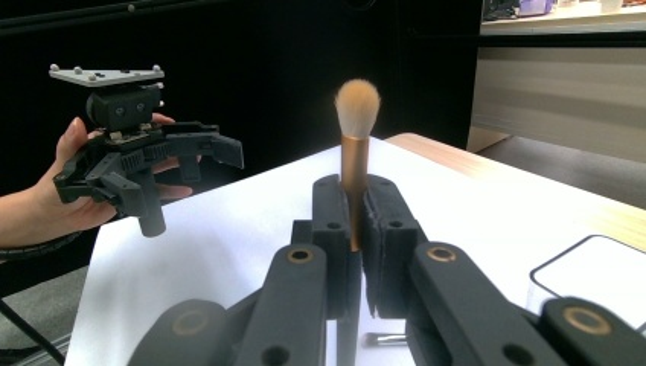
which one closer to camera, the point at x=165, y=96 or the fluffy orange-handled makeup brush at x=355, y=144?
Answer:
The fluffy orange-handled makeup brush at x=355, y=144
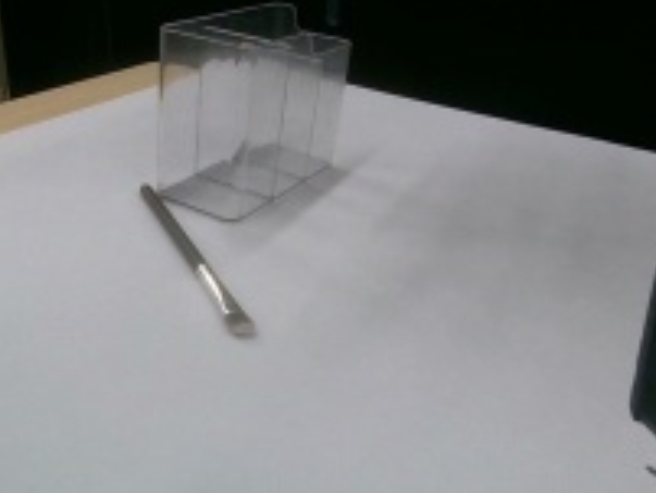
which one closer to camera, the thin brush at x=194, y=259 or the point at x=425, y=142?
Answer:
The thin brush at x=194, y=259
